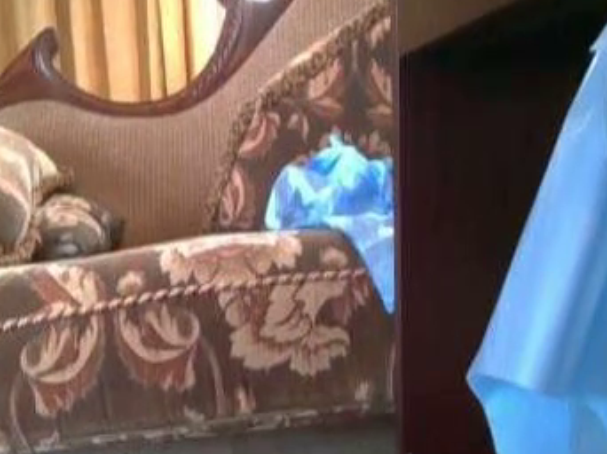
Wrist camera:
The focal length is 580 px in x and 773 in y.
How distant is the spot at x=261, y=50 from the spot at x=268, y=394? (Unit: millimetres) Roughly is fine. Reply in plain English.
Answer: The distance is about 1159 millimeters.
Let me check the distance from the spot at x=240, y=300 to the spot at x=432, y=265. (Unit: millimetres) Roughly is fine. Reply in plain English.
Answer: It's about 373 millimeters.
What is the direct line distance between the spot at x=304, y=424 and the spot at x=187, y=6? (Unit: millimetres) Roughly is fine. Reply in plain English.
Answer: Around 1813 millimeters.
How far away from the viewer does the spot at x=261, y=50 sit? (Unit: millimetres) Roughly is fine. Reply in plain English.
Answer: I'd say 1867 millimeters.
